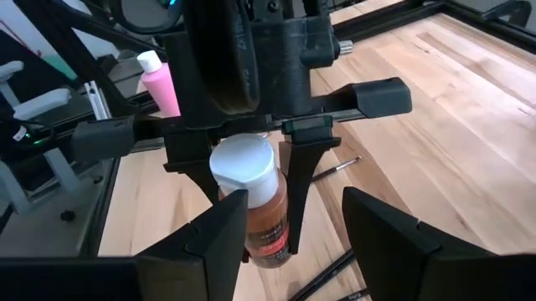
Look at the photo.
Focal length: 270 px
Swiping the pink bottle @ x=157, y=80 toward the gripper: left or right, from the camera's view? right
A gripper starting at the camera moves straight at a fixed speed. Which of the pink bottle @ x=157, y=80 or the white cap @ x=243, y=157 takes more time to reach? the pink bottle
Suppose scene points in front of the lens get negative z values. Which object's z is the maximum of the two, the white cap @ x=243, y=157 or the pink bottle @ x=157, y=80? the white cap
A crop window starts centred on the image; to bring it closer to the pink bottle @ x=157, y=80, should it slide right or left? left
